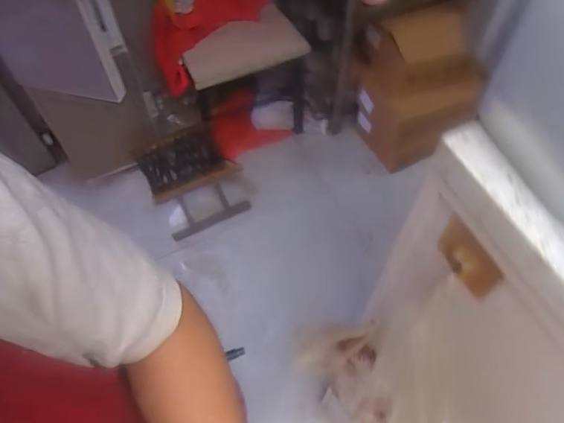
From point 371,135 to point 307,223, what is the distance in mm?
362

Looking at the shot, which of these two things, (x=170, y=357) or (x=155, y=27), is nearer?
(x=170, y=357)

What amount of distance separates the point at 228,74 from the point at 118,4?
34.6cm

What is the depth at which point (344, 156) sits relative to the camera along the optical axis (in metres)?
1.58

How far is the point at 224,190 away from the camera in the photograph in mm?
1481

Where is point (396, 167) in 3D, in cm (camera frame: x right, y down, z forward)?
(37.8, -14.4, 153.4)

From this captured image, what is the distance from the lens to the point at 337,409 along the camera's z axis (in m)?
1.22

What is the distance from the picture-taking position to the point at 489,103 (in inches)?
12.29

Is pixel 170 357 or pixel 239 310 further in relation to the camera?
pixel 239 310

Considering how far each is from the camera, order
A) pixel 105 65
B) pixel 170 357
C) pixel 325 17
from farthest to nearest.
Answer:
pixel 325 17 > pixel 105 65 > pixel 170 357

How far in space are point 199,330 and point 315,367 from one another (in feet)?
1.05

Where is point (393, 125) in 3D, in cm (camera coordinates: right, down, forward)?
(35.4, -27.3, 147.3)

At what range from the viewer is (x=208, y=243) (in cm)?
137.0

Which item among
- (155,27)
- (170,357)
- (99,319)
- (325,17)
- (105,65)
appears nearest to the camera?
(99,319)

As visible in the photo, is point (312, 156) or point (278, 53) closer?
point (278, 53)

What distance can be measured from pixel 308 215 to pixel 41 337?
4.246 feet

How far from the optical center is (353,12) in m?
1.34

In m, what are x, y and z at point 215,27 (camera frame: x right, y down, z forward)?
(-0.180, -0.498, 1.253)

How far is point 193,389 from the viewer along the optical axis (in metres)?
0.36

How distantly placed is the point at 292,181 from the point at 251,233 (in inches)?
8.85

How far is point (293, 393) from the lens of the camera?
1.28m

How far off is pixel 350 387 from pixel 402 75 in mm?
1048

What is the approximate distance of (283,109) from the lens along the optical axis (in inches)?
59.47
